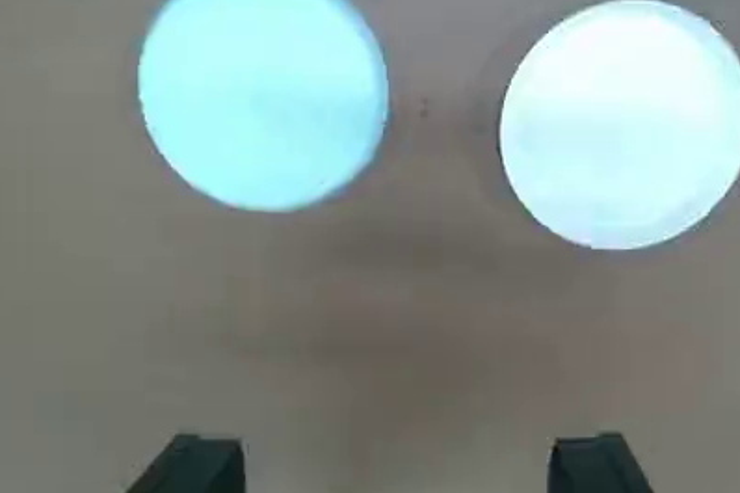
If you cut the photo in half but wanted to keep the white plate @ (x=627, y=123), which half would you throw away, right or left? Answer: Left.
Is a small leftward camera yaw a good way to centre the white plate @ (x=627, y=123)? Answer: No.
